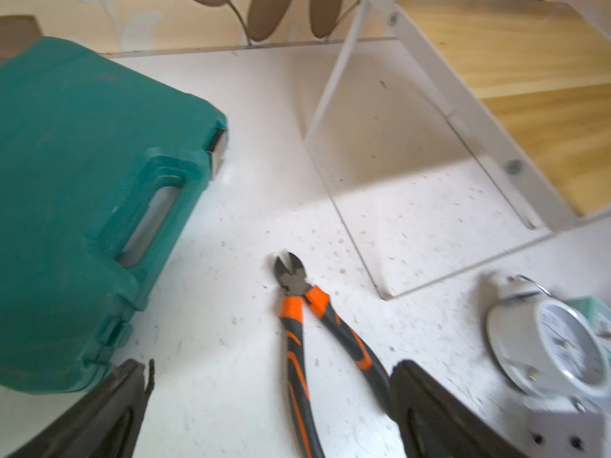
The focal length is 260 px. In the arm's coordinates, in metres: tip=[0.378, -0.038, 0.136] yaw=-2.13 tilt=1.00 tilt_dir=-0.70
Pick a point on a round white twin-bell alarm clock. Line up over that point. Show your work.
Round white twin-bell alarm clock: at (550, 353)
Spot straight below the gripper: (236, 378)
Error right in the picture ≈ 0.271 m
Error up in the picture ≈ 0.016 m
Picture right, in the arm's axes = (cos(yaw), sin(yaw)) = (cos(-2.13), sin(-2.13)) = (-0.531, -0.848)
Picture up, in the arm's axes = (-sin(yaw), cos(yaw)) = (0.848, -0.531)
Move = error right × picture right + error up × picture up = 0.271 × (-0.531, -0.848) + 0.016 × (0.848, -0.531) = (-0.130, -0.238) m
Target = tip + move = (0.378, -0.038) + (-0.130, -0.238) = (0.248, -0.276) m
Distance to move = √((-0.130)² + (-0.238)²) = 0.271 m
Lined up before moving (within 0.02 m)? 0.271 ≥ 0.02, so no
